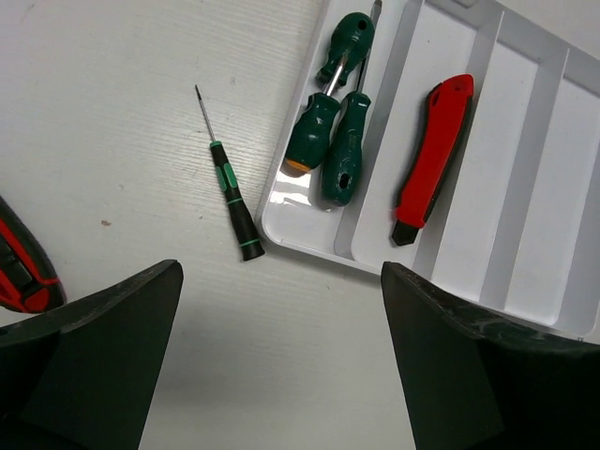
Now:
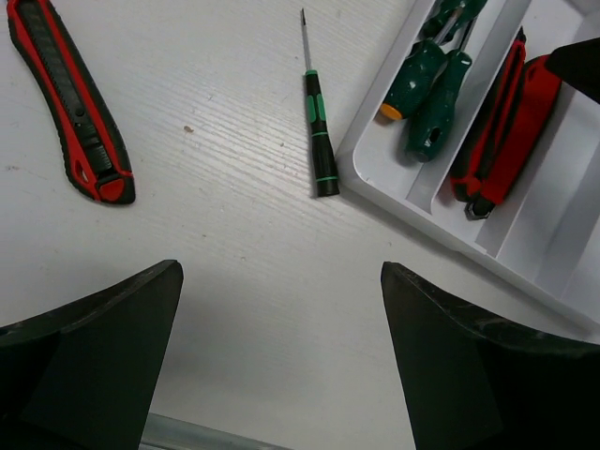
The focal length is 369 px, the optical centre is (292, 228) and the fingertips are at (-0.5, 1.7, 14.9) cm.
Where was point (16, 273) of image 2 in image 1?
out of view
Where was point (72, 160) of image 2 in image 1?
out of view
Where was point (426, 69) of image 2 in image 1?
[322, 121]
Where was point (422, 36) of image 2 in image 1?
[317, 85]
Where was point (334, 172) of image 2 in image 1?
[254, 235]
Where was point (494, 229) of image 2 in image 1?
[426, 252]
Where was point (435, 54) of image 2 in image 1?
[328, 106]
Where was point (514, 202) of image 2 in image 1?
[438, 221]
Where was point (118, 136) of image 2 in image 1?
[35, 247]
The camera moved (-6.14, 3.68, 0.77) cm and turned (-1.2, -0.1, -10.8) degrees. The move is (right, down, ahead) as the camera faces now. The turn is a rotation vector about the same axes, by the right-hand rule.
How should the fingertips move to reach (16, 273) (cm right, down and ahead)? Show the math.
In image 1: out of view, so can't triangulate
Depth ~ 24.9 cm
Right of the camera ~ -18.9 cm
Down from the camera ~ 3.1 cm
Offset = (right, down, depth) - fingertips = (-18.9, 3.1, 24.9) - (-0.5, 1.7, 14.9) = (-18.4, 1.4, 10.0) cm
Would closing now pinch that exact spot? no
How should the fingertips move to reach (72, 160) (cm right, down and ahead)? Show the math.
In image 1: out of view, so can't triangulate
Depth ~ 23.9 cm
Right of the camera ~ -14.4 cm
Down from the camera ~ -4.4 cm
Offset = (right, down, depth) - fingertips = (-14.4, -4.4, 23.9) - (-0.5, 1.7, 14.9) = (-13.9, -6.1, 9.0) cm
Would closing now pinch that exact spot? no
